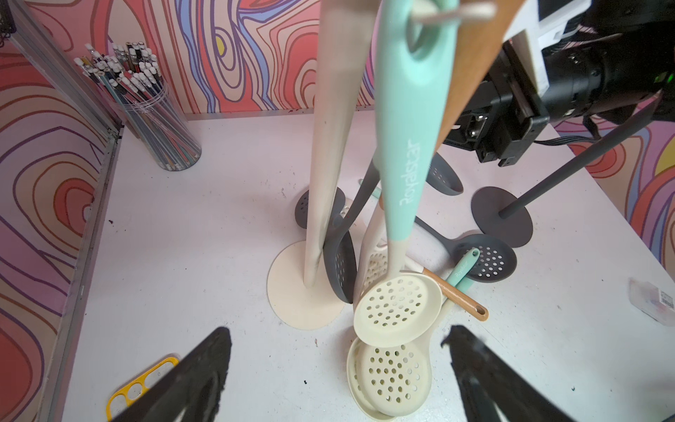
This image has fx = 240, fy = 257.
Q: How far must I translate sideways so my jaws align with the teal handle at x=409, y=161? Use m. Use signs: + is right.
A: 0.02
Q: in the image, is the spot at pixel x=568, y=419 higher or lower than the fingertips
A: lower
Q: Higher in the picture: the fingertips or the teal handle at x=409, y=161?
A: the teal handle at x=409, y=161
